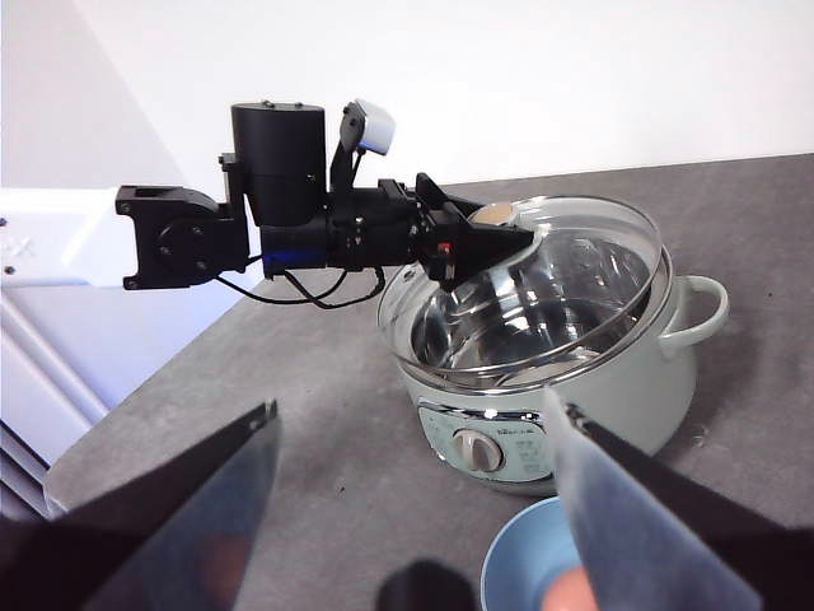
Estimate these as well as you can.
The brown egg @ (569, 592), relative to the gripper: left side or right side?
Right.
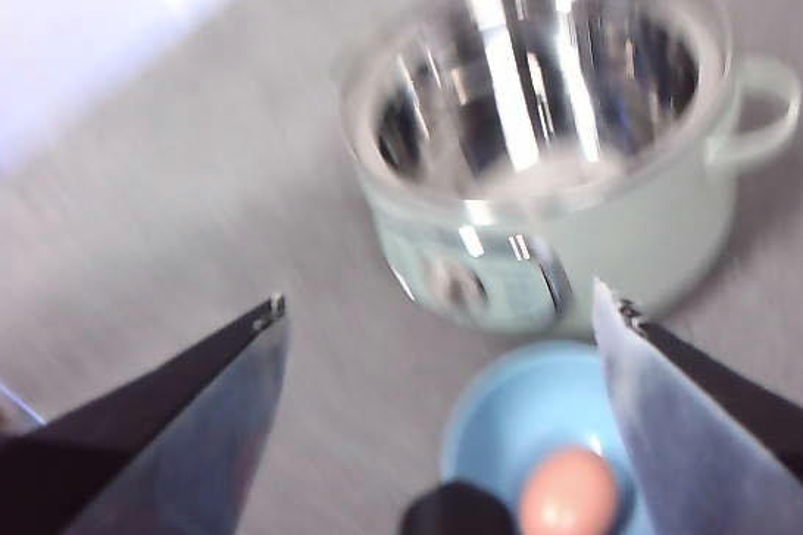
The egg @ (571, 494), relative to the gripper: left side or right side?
Right.
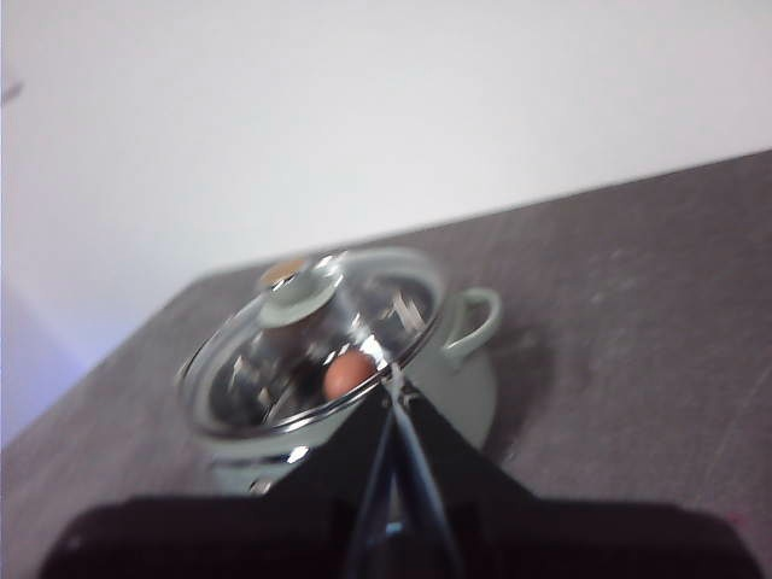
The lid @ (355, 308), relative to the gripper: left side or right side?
Left.
